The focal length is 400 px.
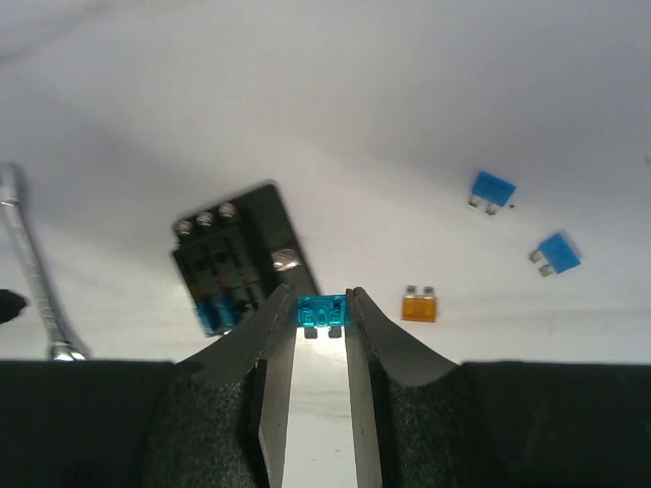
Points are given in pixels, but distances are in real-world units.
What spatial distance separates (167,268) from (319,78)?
0.149 meters

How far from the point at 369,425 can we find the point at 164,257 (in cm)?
21.8

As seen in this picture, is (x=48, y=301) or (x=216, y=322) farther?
(x=48, y=301)

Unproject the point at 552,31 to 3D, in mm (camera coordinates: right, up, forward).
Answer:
(103, 99, 182)

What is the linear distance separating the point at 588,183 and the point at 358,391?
175mm

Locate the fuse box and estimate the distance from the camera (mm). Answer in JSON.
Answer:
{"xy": [242, 266], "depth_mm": 220}

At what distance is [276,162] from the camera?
0.224m

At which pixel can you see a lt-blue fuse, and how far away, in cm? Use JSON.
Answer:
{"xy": [321, 311], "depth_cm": 15.0}

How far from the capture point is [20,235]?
10.70 inches

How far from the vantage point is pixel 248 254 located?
0.218 meters

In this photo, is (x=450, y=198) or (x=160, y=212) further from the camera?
(x=160, y=212)

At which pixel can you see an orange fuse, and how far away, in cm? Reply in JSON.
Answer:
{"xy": [420, 304], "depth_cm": 22.3}

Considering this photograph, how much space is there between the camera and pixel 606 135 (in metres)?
0.188

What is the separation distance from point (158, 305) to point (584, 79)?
27.1 cm

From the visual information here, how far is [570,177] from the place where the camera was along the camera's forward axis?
0.641 ft

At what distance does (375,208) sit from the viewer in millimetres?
219

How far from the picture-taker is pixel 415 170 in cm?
21.0

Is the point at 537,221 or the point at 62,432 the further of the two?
the point at 537,221

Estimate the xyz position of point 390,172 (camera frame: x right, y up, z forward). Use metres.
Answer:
(0.033, 0.040, 0.213)

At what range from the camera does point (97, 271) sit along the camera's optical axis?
26.6 cm
